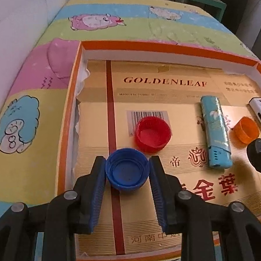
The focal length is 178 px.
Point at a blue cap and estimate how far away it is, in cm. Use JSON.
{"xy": [127, 169], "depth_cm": 12.7}
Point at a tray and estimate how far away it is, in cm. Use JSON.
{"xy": [159, 47], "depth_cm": 22.6}
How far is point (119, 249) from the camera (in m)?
0.10
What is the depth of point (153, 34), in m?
0.31
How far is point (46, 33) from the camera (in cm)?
29.9
